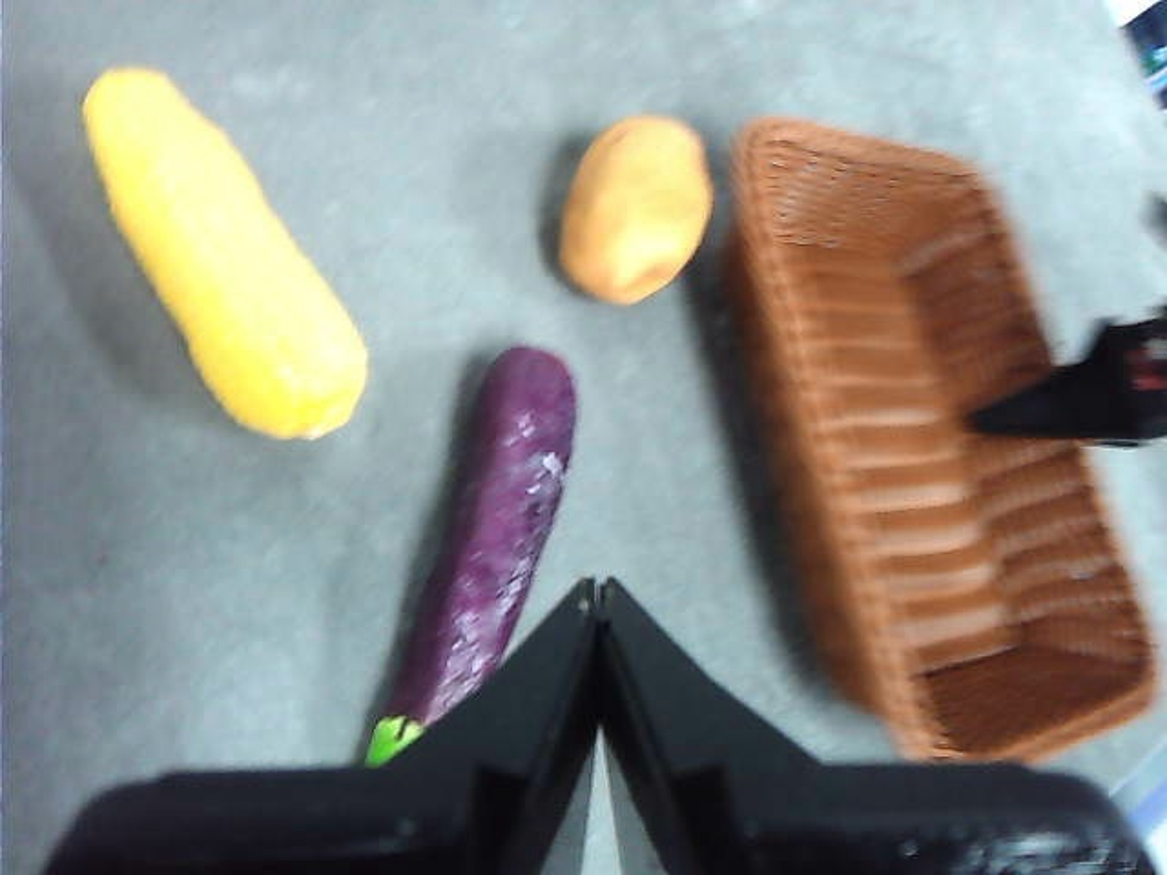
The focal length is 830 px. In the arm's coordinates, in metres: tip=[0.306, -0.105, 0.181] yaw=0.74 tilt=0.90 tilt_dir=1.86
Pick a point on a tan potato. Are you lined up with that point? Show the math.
Tan potato: pixel (639, 208)
Where the gripper would land if it went straight down: (348, 712)
Offset right in the picture ~ 0.077 m
Offset up in the picture ~ 0.187 m
Picture right, in the arm's axes = (cos(yaw), sin(yaw)) = (cos(0.74), sin(0.74)) = (0.738, 0.674)
Picture up, in the arm's axes = (-sin(yaw), cos(yaw)) = (-0.674, 0.738)
Move = offset right * picture right + offset up * picture up = 0.077 * (0.738, 0.674) + 0.187 * (-0.674, 0.738) = (-0.069, 0.190) m
New position = tip + move = (0.306, -0.105) + (-0.069, 0.190) = (0.237, 0.085) m
Length of the move = sqrt((-0.069)**2 + 0.190**2) = 0.202 m
Lined up (within 0.02 m)? 0.202 >= 0.02, so no
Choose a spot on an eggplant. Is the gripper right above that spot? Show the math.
Eggplant: pixel (507, 493)
Where the gripper would land if it went straight down: (348, 712)
Offset right in the picture ~ 0.036 m
Offset up in the picture ~ 0.067 m
Picture right, in the arm's axes = (cos(yaw), sin(yaw)) = (cos(0.74), sin(0.74)) = (0.738, 0.674)
Picture up, in the arm's axes = (-sin(yaw), cos(yaw)) = (-0.674, 0.738)
Move = offset right * picture right + offset up * picture up = 0.036 * (0.738, 0.674) + 0.067 * (-0.674, 0.738) = (-0.019, 0.074) m
New position = tip + move = (0.306, -0.105) + (-0.019, 0.074) = (0.287, -0.031) m
Length of the move = sqrt((-0.019)**2 + 0.074**2) = 0.076 m
Lined up (within 0.02 m)? 0.076 >= 0.02, so no
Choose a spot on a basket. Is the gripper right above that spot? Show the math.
Basket: pixel (978, 618)
Where the gripper would land if it went straight down: (348, 712)
Offset right in the picture ~ 0.295 m
Offset up in the picture ~ 0.055 m
Picture right, in the arm's axes = (cos(yaw), sin(yaw)) = (cos(0.74), sin(0.74)) = (0.738, 0.674)
Picture up, in the arm's axes = (-sin(yaw), cos(yaw)) = (-0.674, 0.738)
Move = offset right * picture right + offset up * picture up = 0.295 * (0.738, 0.674) + 0.055 * (-0.674, 0.738) = (0.181, 0.239) m
New position = tip + move = (0.306, -0.105) + (0.181, 0.239) = (0.487, 0.134) m
Length of the move = sqrt(0.181**2 + 0.239**2) = 0.300 m
Lined up (within 0.02 m)? 0.300 >= 0.02, so no
